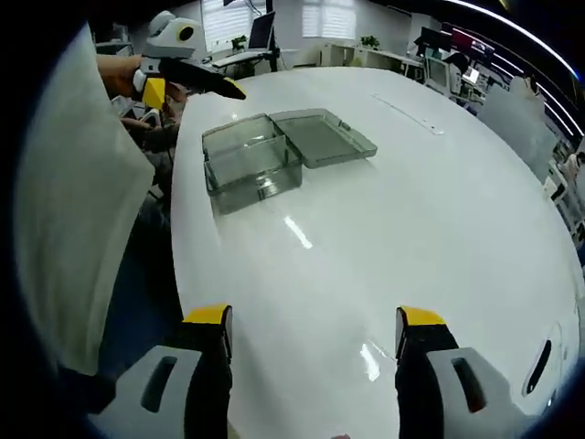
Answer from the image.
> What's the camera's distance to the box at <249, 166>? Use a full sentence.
The range from the camera to the box at <249, 166> is 25.0 cm.
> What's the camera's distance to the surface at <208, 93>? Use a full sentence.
The range from the camera to the surface at <208, 93> is 57.1 cm.
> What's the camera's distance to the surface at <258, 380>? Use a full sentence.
The range from the camera to the surface at <258, 380> is 12.5 cm.
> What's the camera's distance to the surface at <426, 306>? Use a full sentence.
The range from the camera to the surface at <426, 306> is 15.9 cm.
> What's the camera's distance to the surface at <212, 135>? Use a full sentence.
The range from the camera to the surface at <212, 135> is 27.6 cm.
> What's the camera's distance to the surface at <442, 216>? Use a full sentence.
The range from the camera to the surface at <442, 216> is 22.5 cm.
